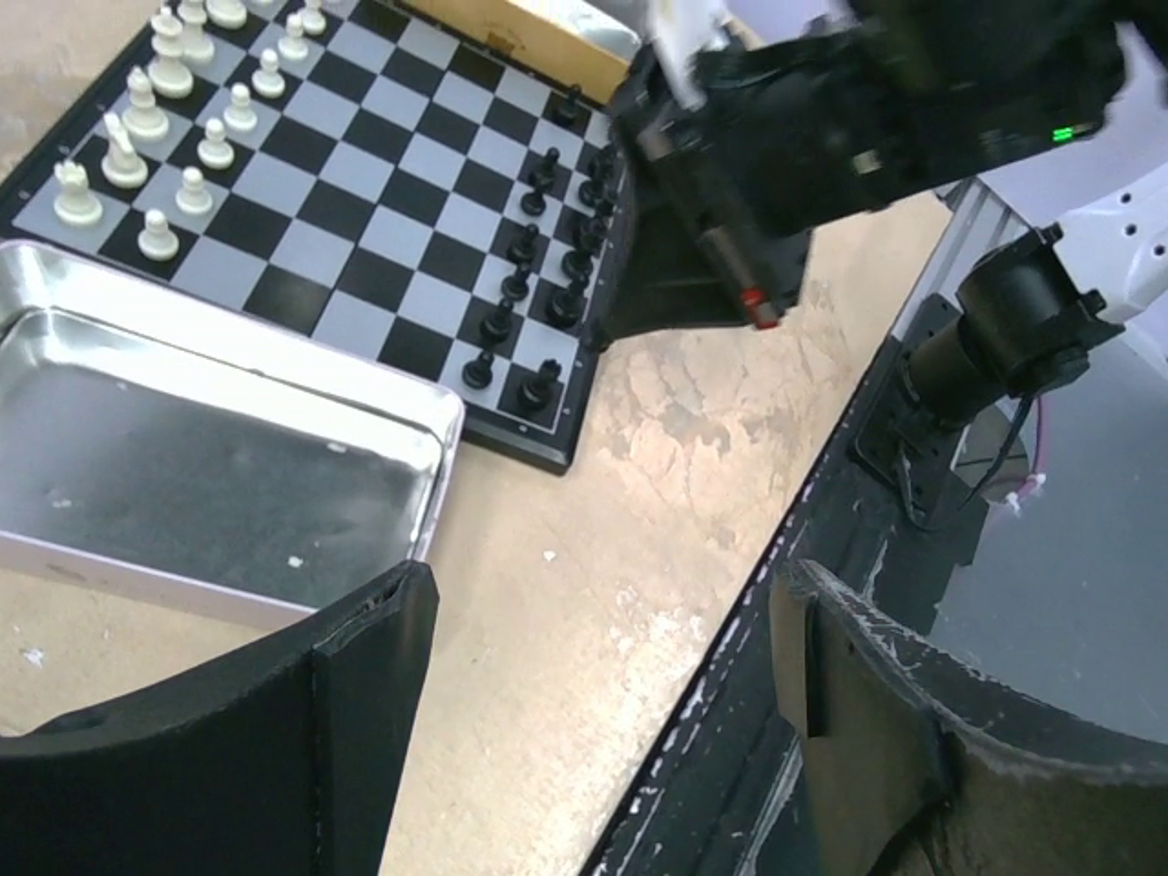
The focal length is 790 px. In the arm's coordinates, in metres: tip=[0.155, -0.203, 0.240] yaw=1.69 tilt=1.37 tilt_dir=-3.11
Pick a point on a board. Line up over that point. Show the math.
Board: pixel (349, 241)
Where the gripper would land: (407, 751)
Error right in the picture ≈ -0.072 m
Error up in the picture ≈ 0.242 m
Picture right, in the arm's axes = (cos(yaw), sin(yaw)) = (cos(1.69), sin(1.69)) = (-0.119, 0.993)
Picture up, in the arm's axes = (-sin(yaw), cos(yaw)) = (-0.993, -0.119)
Move = error right × picture right + error up × picture up = -0.072 × (-0.119, 0.993) + 0.242 × (-0.993, -0.119) = (-0.232, -0.100) m
Goal = tip + move = (0.155, -0.203) + (-0.232, -0.100) = (-0.077, -0.303) m
Length of the move = √((-0.232)² + (-0.100)²) = 0.253 m
Already lined up (within 0.02 m)? 0.253 ≥ 0.02, so no
